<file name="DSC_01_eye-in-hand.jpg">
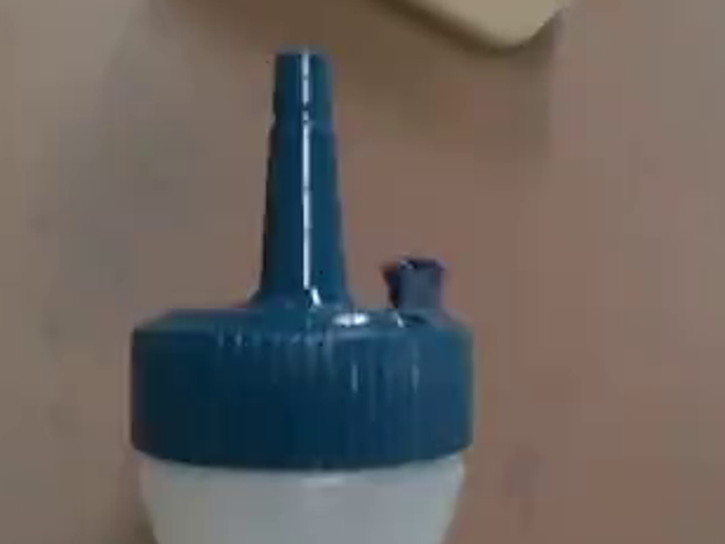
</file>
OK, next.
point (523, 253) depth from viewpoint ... 42.4 centimetres
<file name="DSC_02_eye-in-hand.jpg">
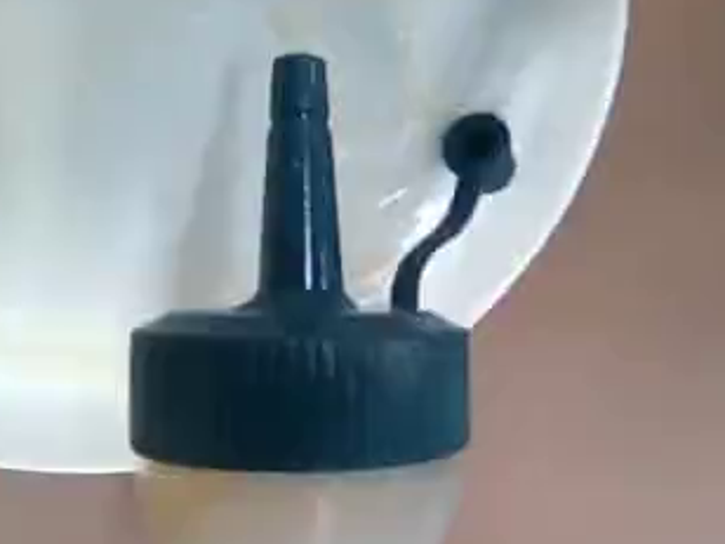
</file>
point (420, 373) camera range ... 11.3 centimetres
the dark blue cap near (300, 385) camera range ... 10.7 centimetres
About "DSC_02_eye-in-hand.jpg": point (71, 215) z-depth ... 19.5 centimetres
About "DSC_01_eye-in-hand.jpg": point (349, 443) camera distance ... 10.8 centimetres
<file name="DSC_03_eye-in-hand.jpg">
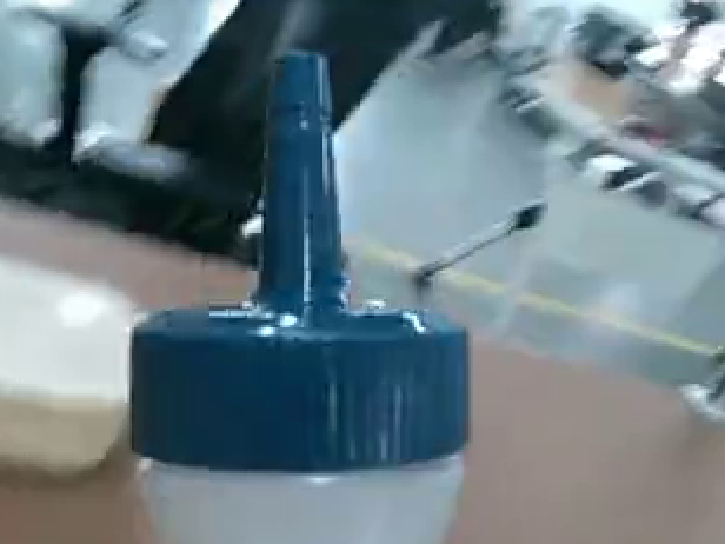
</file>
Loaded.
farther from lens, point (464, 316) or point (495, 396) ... Point (464, 316)
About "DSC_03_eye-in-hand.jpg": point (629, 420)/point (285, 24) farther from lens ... Point (285, 24)
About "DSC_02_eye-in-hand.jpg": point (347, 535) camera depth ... 10.9 centimetres
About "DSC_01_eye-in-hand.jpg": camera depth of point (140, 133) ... 36.3 centimetres
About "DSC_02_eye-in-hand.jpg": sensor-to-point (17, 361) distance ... 21.1 centimetres
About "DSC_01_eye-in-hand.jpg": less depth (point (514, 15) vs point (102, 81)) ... Point (102, 81)
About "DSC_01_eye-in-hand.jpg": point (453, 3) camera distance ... 45.1 centimetres
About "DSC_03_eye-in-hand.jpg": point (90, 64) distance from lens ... 160.9 centimetres
